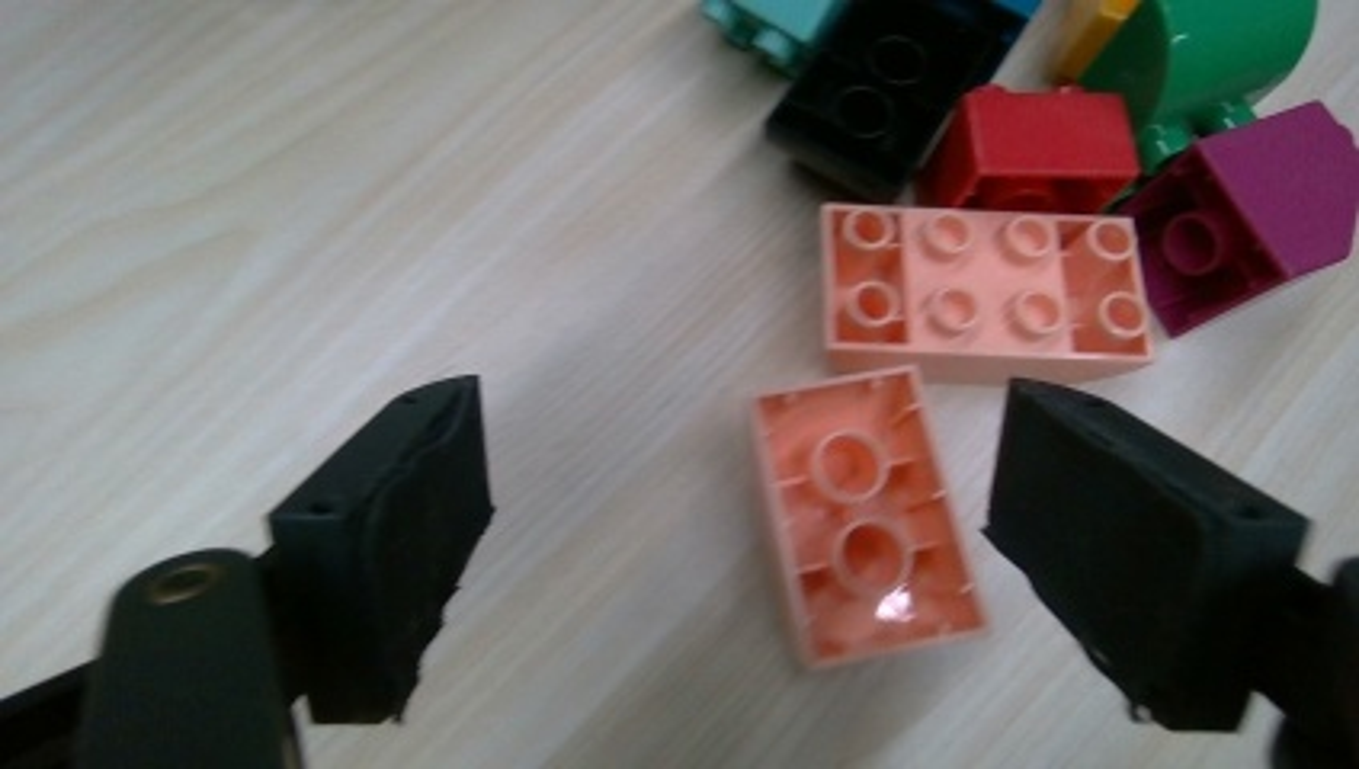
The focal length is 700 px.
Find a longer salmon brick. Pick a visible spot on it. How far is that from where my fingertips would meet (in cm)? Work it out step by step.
Where the fingertips would meet: pixel (737, 430), depth ≈ 11.4 cm
Longer salmon brick: pixel (982, 289), depth ≈ 13.9 cm
Ahead = object depth − fingertip depth = 13.9 − 11.4 = 2.5 cm
Right of the fingertips ≈ 5.1 cm
Down from the fingertips ≈ -2.6 cm
Distance = √(ahead² + right² + down²) = √(2.5² + 5.1² + (-2.6)²) = 6.2 cm
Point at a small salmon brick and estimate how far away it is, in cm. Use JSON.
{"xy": [867, 523], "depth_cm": 12.7}
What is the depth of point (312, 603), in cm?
6.4
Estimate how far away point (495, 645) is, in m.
0.138
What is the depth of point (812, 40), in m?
0.150
